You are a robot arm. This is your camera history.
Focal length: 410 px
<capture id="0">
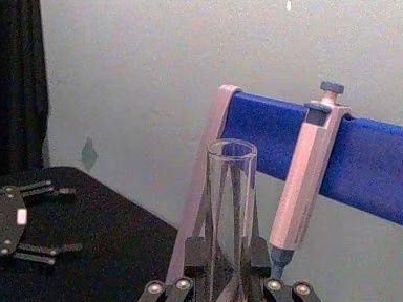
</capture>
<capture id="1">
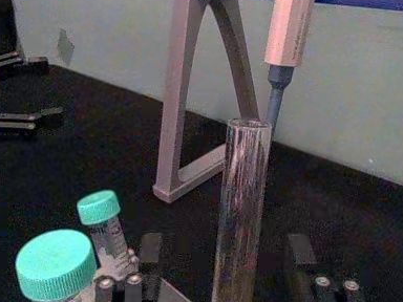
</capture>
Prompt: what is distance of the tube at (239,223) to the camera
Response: I'd estimate 173 mm.

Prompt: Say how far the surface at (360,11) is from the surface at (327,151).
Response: Roughly 164 mm.

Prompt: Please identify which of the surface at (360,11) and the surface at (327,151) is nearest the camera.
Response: The surface at (360,11), I think.

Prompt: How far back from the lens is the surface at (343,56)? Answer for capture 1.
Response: 421 mm from the camera.

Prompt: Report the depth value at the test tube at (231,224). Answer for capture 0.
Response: About 137 mm from the camera.

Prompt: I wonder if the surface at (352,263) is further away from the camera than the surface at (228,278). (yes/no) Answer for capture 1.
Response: yes

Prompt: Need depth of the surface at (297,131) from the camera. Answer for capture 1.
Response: Around 500 mm.

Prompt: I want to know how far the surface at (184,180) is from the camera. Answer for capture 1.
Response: It's 440 mm away.

